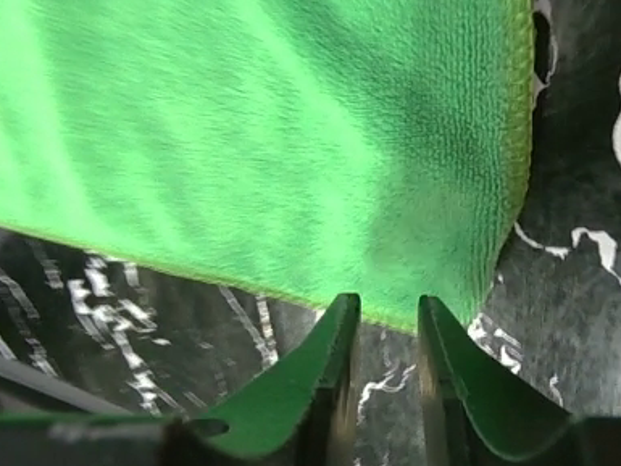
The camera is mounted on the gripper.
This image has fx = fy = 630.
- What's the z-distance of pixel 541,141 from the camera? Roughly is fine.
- Somewhere near 5 in.
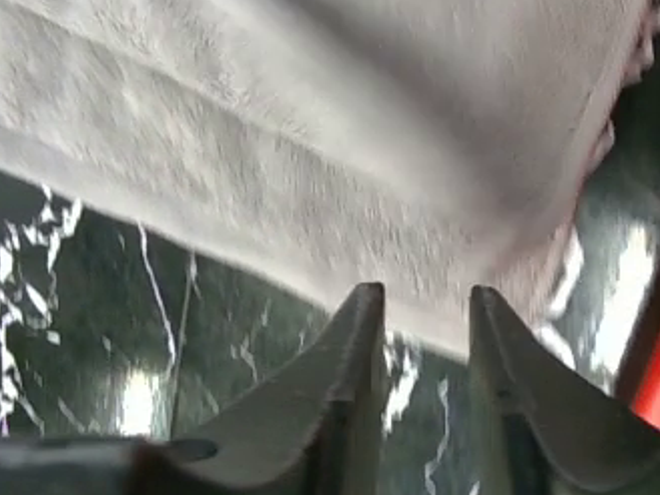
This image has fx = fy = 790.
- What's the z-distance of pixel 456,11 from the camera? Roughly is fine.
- Somewhere near 9 in.
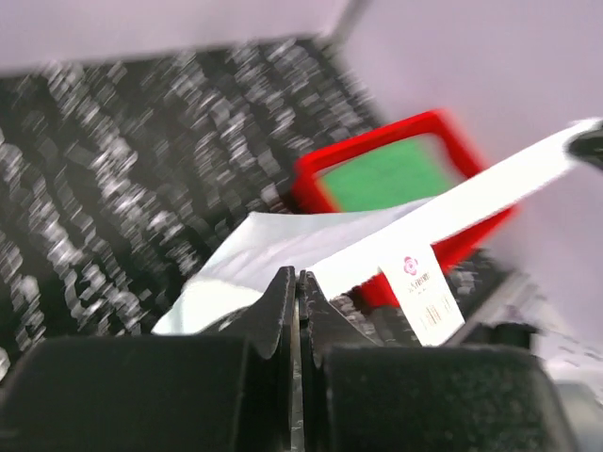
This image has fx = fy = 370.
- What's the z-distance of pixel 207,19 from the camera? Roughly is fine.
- Somewhere near 27 in.
